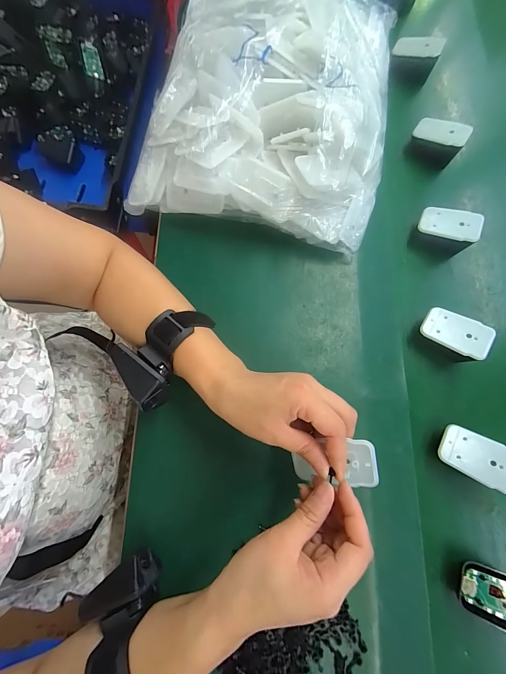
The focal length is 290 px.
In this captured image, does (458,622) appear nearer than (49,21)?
Yes

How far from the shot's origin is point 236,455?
314 millimetres

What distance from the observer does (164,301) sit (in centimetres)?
29.3

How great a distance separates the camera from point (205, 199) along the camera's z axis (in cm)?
33.2

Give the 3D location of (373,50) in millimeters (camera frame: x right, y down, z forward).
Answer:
(137, -326, 334)

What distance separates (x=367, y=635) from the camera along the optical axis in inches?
10.52

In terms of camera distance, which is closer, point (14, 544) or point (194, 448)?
point (14, 544)

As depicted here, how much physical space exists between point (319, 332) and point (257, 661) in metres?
0.32

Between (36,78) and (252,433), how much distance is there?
761mm

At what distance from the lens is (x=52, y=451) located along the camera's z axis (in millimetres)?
301

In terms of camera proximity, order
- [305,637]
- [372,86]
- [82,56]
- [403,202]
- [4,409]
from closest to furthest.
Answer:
[4,409], [305,637], [372,86], [403,202], [82,56]

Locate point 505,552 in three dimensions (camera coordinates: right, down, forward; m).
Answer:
(0.267, 0.228, 0.300)

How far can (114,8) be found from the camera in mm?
620

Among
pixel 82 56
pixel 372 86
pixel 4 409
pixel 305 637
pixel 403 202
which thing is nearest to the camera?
pixel 4 409

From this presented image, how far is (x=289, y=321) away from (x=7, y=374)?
25.9 centimetres

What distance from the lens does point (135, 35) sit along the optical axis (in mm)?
633

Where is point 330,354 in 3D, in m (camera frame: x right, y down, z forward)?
(0.089, 0.021, 0.335)

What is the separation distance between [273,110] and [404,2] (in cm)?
39.7

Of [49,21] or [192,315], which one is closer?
[192,315]

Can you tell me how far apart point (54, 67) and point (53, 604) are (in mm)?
880

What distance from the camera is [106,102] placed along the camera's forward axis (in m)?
0.58

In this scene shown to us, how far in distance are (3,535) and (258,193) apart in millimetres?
360

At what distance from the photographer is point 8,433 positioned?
0.20 metres
